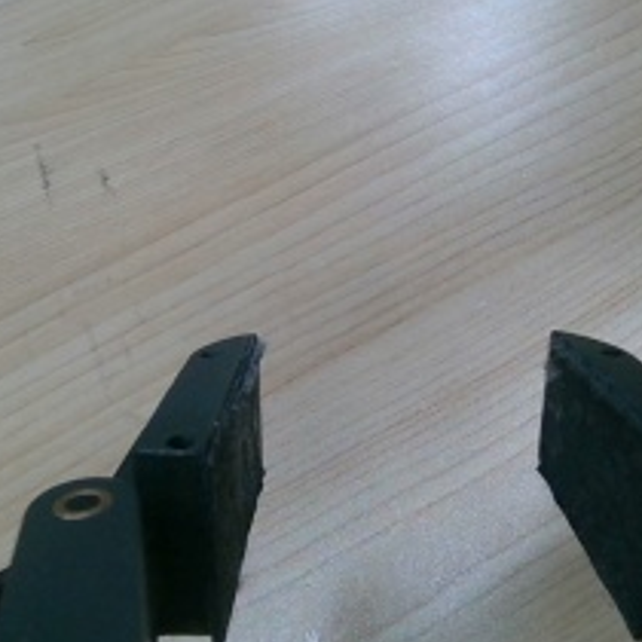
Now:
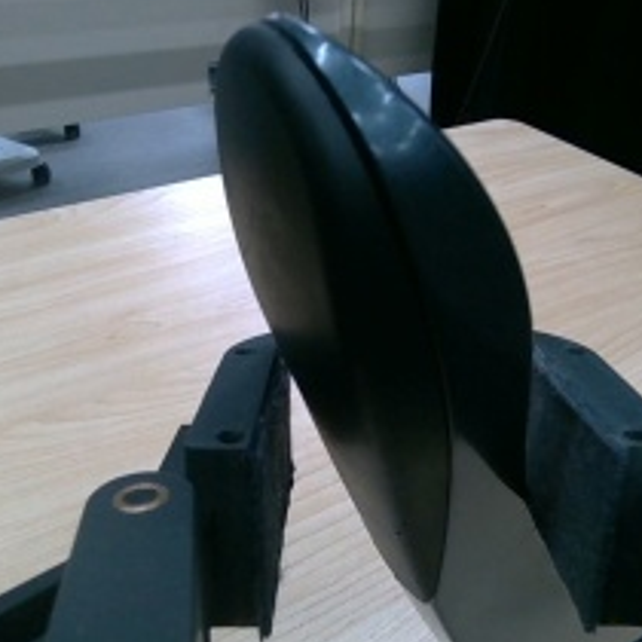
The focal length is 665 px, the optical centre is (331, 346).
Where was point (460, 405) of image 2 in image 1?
moved
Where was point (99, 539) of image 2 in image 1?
on the gripper
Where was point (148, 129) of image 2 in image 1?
out of view
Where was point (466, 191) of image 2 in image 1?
moved
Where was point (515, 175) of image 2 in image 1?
out of view
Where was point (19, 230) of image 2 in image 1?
out of view
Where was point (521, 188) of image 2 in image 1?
out of view
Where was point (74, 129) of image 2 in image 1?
out of view
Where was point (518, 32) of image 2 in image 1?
out of view
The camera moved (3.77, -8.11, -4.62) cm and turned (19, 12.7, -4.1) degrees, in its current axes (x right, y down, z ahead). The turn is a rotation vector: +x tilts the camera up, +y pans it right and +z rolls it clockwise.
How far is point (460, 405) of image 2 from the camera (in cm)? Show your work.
Match in image 1: it moved, so can't triangulate
Depth ≈ 7.6 cm
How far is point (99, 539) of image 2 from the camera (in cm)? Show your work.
Match in image 1: it moves with the camera, so can't triangulate
Depth ≈ 6.2 cm
